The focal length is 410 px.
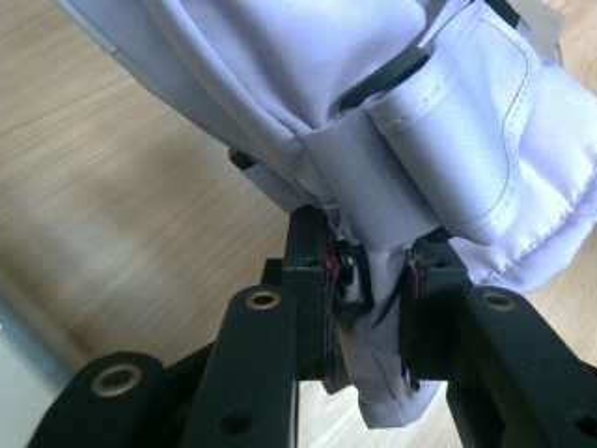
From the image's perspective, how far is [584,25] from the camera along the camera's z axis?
333 millimetres

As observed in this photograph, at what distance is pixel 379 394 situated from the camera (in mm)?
96

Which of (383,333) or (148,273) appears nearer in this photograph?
(383,333)

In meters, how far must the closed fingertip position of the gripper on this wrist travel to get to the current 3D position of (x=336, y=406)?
0.128

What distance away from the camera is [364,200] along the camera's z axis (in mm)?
79

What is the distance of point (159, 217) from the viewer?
0.223 m

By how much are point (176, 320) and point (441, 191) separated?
0.170 metres

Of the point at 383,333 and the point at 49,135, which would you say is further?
the point at 49,135

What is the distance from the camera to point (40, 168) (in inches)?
8.67

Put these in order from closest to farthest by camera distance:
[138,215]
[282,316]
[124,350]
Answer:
1. [282,316]
2. [124,350]
3. [138,215]

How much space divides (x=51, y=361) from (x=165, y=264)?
65 mm

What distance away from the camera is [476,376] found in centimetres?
6.9

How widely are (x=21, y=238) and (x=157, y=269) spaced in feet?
0.221

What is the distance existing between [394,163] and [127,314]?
0.174 m

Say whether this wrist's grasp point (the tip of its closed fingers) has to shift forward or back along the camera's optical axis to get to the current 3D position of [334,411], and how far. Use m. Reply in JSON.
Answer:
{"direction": "forward", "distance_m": 0.093}

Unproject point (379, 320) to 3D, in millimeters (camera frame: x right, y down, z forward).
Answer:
(18, 21, 87)

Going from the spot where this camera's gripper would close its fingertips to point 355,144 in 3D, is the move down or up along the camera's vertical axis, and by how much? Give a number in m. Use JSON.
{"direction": "up", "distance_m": 0.022}

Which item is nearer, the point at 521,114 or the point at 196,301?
the point at 521,114

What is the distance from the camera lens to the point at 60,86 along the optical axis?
0.778ft

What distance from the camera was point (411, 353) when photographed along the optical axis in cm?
8.1

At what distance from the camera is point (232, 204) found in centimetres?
23.2

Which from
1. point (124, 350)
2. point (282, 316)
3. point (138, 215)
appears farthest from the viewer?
point (138, 215)

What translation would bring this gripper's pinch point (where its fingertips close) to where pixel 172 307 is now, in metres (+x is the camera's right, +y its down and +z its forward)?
(-0.079, 0.035, 0.097)

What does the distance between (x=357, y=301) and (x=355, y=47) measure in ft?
0.167

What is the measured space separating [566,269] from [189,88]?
0.269 metres

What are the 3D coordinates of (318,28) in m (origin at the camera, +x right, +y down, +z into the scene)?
(0.003, -0.034, 0.070)

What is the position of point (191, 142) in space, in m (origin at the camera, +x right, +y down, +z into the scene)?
(-0.062, -0.047, 0.240)
